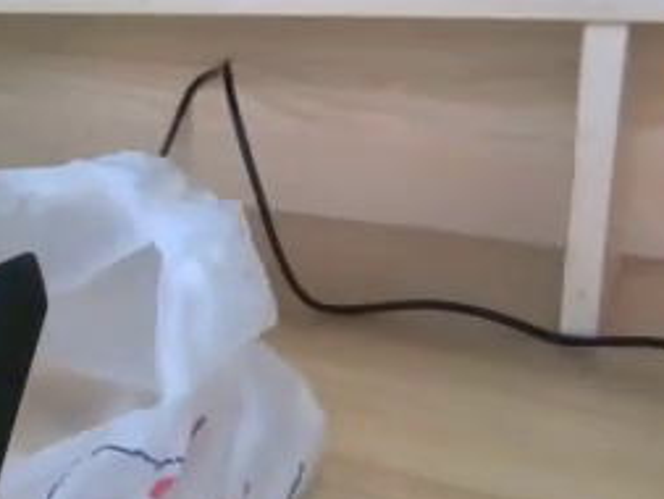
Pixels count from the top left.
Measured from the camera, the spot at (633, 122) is 47 cm away.
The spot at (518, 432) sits 36 cm from the camera.
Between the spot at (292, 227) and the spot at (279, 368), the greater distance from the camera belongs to the spot at (292, 227).
